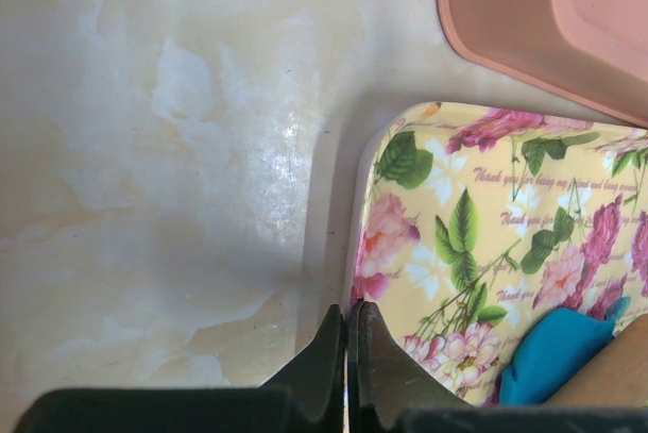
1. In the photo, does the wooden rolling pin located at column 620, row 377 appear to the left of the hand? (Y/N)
N
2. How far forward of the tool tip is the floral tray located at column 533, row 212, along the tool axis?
around 6.0 cm
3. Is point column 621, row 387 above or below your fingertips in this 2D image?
below
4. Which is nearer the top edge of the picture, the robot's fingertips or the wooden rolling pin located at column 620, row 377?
the robot's fingertips
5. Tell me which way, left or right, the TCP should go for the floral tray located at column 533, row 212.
right
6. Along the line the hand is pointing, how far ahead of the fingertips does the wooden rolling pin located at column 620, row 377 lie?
around 1.5 cm
